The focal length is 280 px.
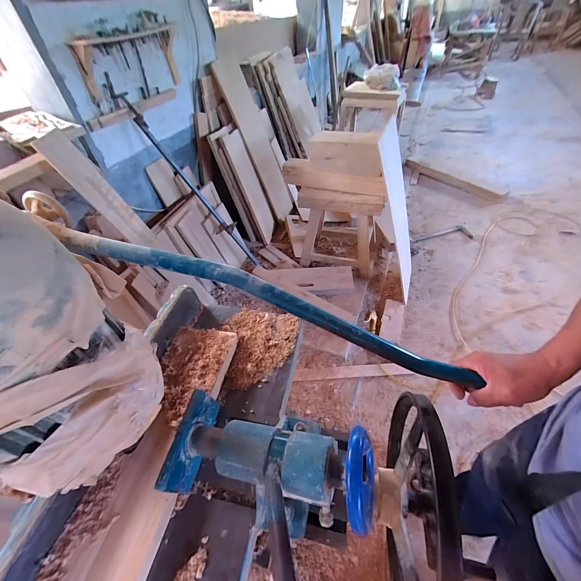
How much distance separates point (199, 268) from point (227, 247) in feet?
4.705

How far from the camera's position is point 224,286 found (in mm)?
1733

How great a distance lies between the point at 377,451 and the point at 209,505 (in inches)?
39.51

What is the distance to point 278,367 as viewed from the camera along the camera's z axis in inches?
19.47

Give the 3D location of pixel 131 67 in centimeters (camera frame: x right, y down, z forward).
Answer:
(-66.9, -93.8, 117.9)

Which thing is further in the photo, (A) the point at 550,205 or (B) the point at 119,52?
(A) the point at 550,205

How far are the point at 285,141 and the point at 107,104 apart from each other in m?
1.361

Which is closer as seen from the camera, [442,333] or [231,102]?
[442,333]

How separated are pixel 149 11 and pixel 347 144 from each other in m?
0.968

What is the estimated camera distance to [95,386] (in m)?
0.210

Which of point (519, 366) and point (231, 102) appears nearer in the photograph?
point (519, 366)

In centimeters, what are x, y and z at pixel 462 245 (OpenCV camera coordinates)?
(121.1, -31.9, 197.3)

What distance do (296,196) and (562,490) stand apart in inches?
79.12

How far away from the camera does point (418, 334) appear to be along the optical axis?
1551 mm

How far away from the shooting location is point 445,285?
1.772m

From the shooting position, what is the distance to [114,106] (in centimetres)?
115.3

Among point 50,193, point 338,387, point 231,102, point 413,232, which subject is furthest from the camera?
point 413,232

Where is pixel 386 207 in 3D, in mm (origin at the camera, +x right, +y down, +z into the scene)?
(608, -530, 1785)

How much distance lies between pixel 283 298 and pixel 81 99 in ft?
4.133

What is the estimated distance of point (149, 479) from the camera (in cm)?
37.1

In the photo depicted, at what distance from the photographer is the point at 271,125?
213.6 cm

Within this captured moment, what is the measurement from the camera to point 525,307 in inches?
62.22

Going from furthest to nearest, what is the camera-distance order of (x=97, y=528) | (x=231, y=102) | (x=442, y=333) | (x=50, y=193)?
(x=231, y=102) > (x=442, y=333) > (x=50, y=193) > (x=97, y=528)
